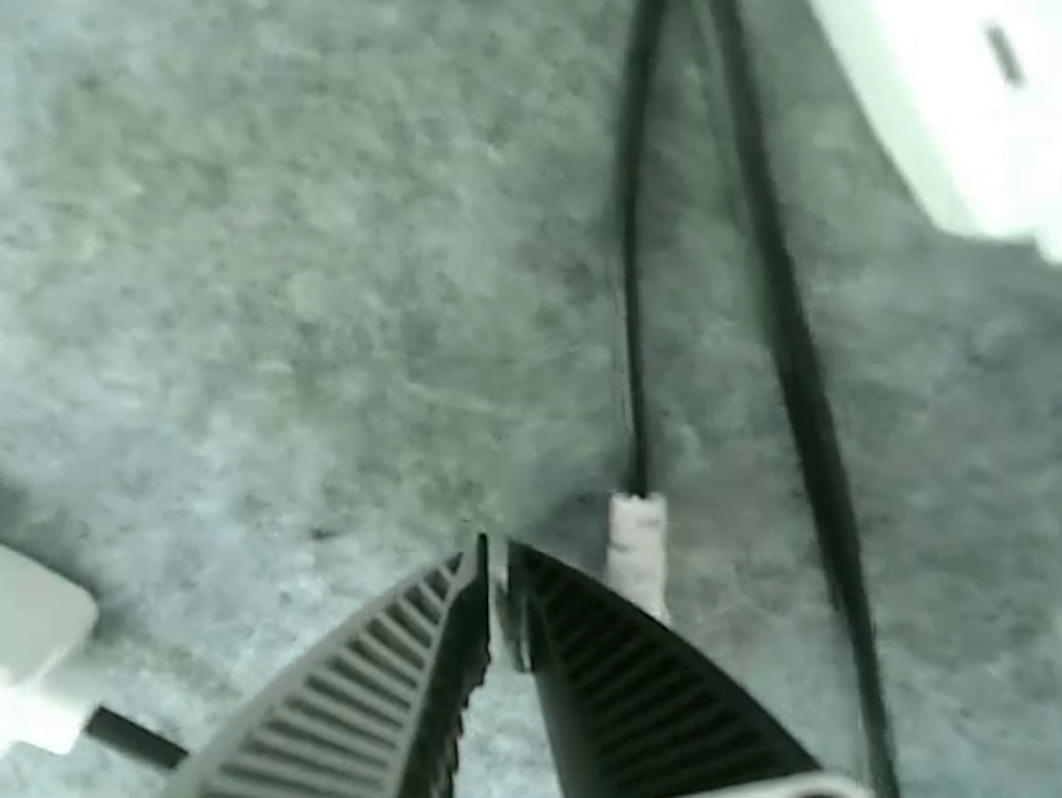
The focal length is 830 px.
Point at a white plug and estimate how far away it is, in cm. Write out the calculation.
Pixel: (47, 613)
Edge pixels: (49, 571), (49, 748)
Span in the image = 748 - 571 = 177 px
True span ≈ 2.6 cm
Distance = focal length × true span / span in the image = 830 × 2.6 / 177 = 12.2 cm
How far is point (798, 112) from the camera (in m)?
0.104
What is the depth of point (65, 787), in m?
0.143
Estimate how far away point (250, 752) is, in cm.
8.2
